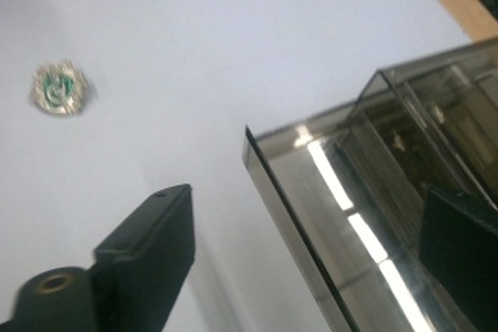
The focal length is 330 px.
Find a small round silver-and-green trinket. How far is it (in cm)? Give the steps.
Position in the image: (58, 86)
Endpoints: (59, 61), (59, 115)
Apparent size = 115 - 61 = 54 px
Real size ~ 3.7 cm
Distance = focal length * real size / apparent size = 330 * 3.7 / 54 = 22.6 cm
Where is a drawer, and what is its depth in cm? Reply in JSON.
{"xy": [376, 253], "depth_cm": 23.0}
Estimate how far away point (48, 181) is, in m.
0.214
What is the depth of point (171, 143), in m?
0.243
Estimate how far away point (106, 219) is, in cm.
21.2
